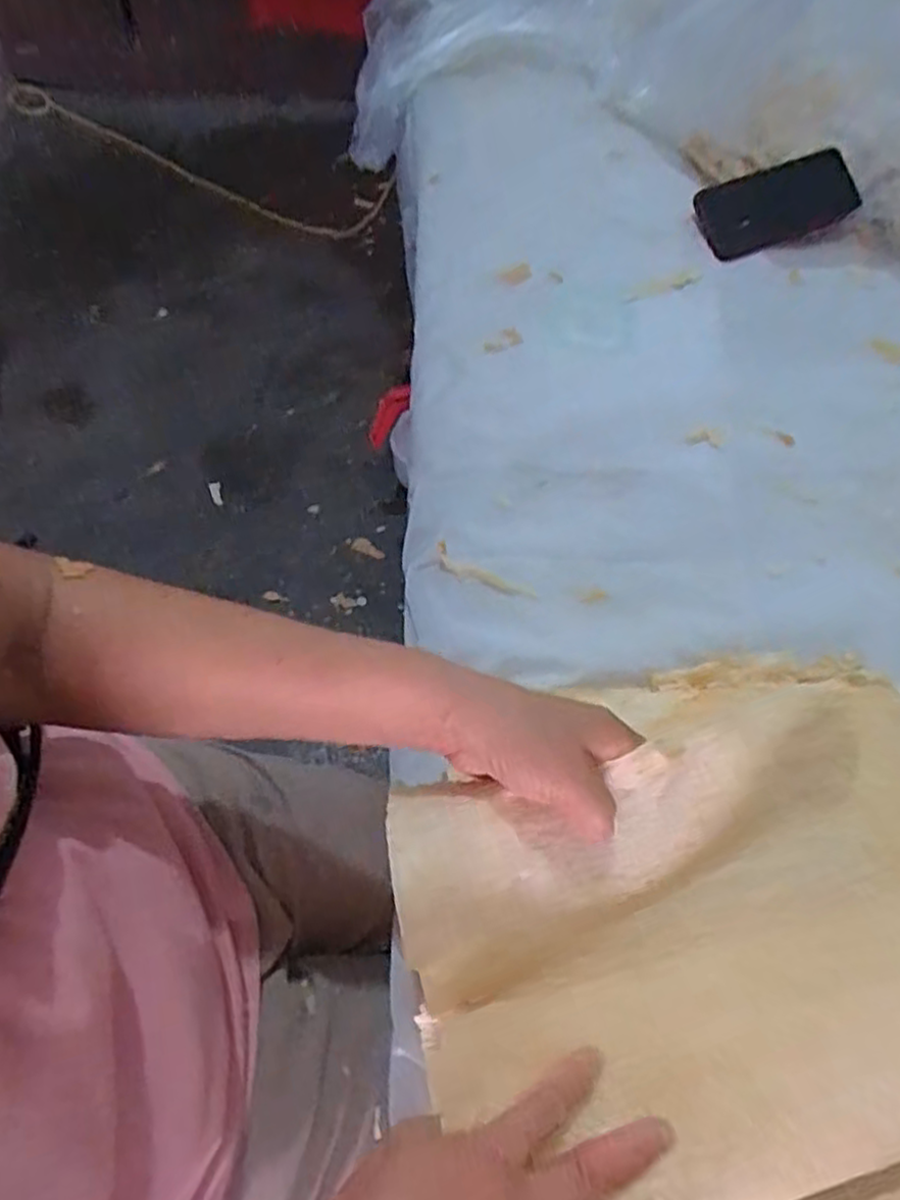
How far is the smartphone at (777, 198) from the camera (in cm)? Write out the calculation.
Opposite edges: (699, 232), (854, 181)
Physical span parallel to the image plane ≈ 17.1 cm
Span in pixels = √((854 - 699)² + (232 - 181)²) = 163 px
Focal length ≈ 730 px
Distance = focal length · physical span / span in pixels = 730 · 17.1 / 163 = 76.6 cm
